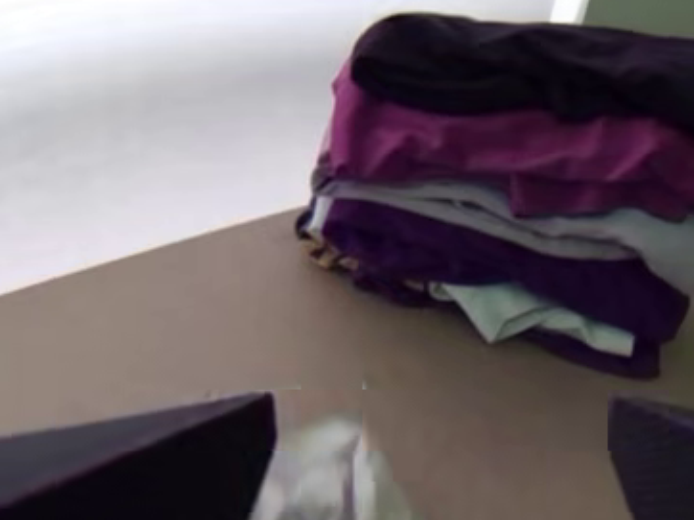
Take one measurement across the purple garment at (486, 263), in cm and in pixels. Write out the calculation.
Physical span: about 29.3 cm
Edges: (324, 225), (686, 310)
Span in the image = sqrt((686 - 324)^2 + (310 - 225)^2) = 372 px
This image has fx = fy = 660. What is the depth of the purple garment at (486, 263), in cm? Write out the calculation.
Depth = focal length * physical span / span in the image = 660 * 29.3 / 372 = 52.0 cm
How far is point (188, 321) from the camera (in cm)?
47.7
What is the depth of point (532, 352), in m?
0.529
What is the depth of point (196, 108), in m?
0.600
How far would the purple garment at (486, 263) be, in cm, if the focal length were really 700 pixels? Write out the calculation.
Depth = focal length * physical span / span in the image = 700 * 29.3 / 372 = 55.1 cm
